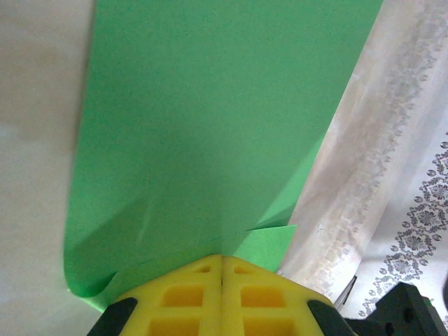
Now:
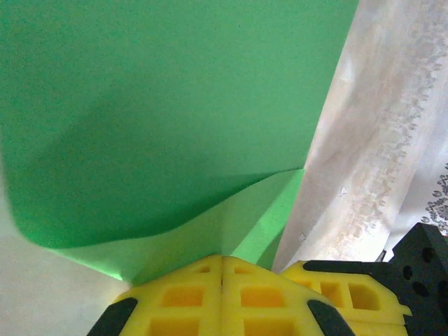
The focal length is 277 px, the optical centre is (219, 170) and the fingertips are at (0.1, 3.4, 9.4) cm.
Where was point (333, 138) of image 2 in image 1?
[316, 180]
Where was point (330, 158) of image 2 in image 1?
[311, 198]
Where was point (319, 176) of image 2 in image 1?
[301, 215]
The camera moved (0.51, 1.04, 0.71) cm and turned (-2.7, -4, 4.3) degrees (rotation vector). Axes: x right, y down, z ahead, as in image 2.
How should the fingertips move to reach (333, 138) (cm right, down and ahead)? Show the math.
Match in image 1: (316, 180)
Lens distortion: small
With the camera's turn undone = (316, 180) rotated by (2.7, 4, -4.3) degrees = (338, 159)
Shift in y = 159 − 138 = 21 px
Pixels from centre = 159 − 170 = -11 px
Depth = (focal length × move down − pixels from centre × move ahead) / shift = (277 × 1.04 − (-11) × 0.71) / 21 = (288.08 − (-7.81)) / 21 = 295.89 / 21 = 14.1 cm
Right of the camera = (x − centre x) × depth / focal length = (333 − 219) × 14.1 / 277 = 5.8 cm
Down from the camera = (y − centre y) × depth / focal length = (138 − 170) × 14.1 / 277 = -1.6 cm
Offset = (right, down, depth) − fingertips = (5.8, -1.6, 14.1) − (0.1, 3.4, 9.4) = (5.7, -5.0, 4.7) cm
Between the fingers? no
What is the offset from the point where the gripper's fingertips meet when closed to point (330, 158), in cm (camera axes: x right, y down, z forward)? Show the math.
Match in image 1: (311, 198)
Lens distortion: small
With the camera's turn undone = (311, 198) rotated by (2.7, 4, -4.3) degrees = (334, 178)
Shift in y = 178 − 158 = 20 px
Pixels from centre = 178 − 170 = 8 px
Depth = (focal length × move down − pixels from centre × move ahead) / shift = (277 × 1.04 − 8 × 0.71) / 20 = (288.08 − 5.68) / 20 = 282.4 / 20 = 14.1 cm
Right of the camera = (x − centre x) × depth / focal length = (330 − 219) × 14.1 / 277 = 5.7 cm
Down from the camera = (y − centre y) × depth / focal length = (158 − 170) × 14.1 / 277 = -0.6 cm
Offset = (right, down, depth) − fingertips = (5.7, -0.6, 14.1) − (0.1, 3.4, 9.4) = (5.6, -4.0, 4.7) cm
Between the fingers? no
